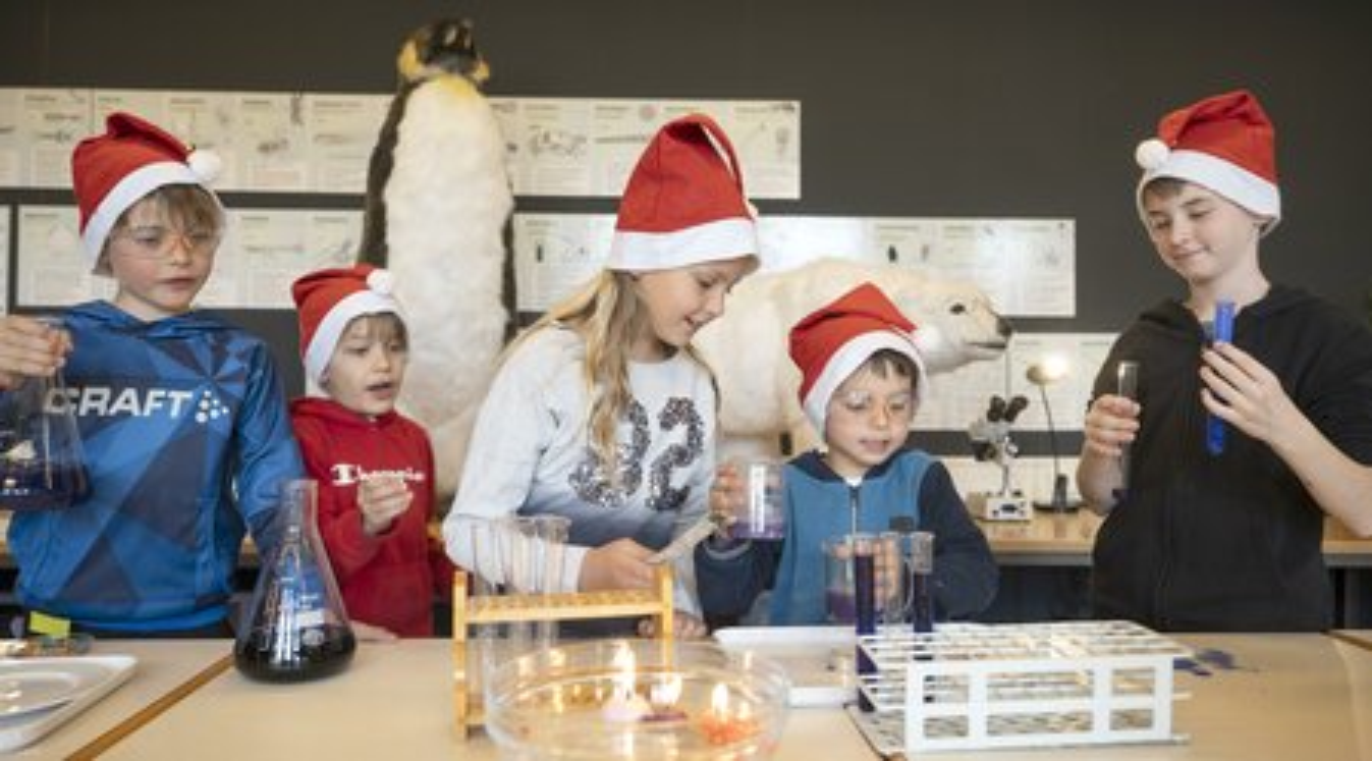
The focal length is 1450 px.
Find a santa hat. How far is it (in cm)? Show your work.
Position in the image: (686, 203)
Endpoints: (652, 267), (719, 129)
Size in the image = √((719 − 652)² + (267 − 129)²) = 153 px
Real size ≈ 21.2 cm
Depth = focal length × real size ÷ size in the image = 1450 × 21.2 ÷ 153 = 200.9 cm
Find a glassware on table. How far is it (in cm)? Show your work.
Position in the image: (294, 603)
Endpoints: (291, 680), (300, 481)
Size in the image = √((300 − 291)² + (680 − 481)²) = 199 px
Real size ≈ 22.4 cm
Depth = focal length × real size ÷ size in the image = 1450 × 22.4 ÷ 199 = 163.2 cm
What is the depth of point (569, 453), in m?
2.064
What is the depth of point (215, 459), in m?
2.030
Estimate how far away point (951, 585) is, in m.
1.975
